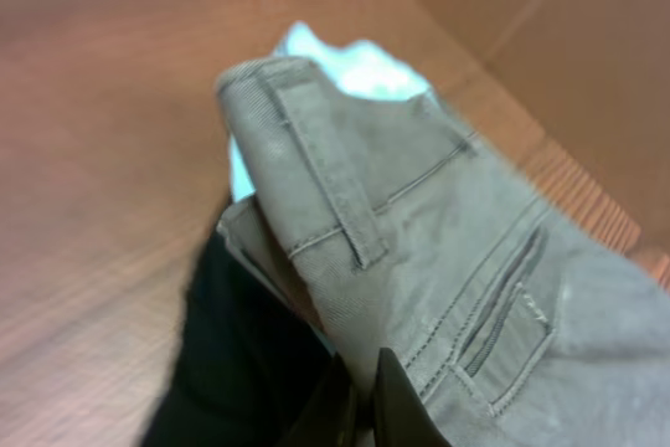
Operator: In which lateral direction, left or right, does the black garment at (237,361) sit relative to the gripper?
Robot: Left.
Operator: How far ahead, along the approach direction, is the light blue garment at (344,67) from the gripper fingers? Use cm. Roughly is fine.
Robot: About 25 cm.
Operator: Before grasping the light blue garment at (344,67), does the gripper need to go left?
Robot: Yes.
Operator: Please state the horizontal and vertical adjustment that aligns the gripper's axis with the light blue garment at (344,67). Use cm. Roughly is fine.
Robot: Left 2 cm, then up 5 cm.
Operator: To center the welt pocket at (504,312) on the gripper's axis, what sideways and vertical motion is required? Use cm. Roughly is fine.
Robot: Right 7 cm, then down 6 cm.
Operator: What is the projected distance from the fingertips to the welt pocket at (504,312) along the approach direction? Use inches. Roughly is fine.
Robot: About 4 in.
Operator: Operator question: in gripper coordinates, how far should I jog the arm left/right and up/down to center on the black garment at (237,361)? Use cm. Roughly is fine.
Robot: Left 6 cm, then down 7 cm.
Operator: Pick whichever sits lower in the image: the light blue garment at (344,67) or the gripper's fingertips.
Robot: The gripper's fingertips.
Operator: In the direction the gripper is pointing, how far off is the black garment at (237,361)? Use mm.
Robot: About 72 mm.
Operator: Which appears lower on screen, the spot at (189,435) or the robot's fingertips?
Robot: The spot at (189,435).
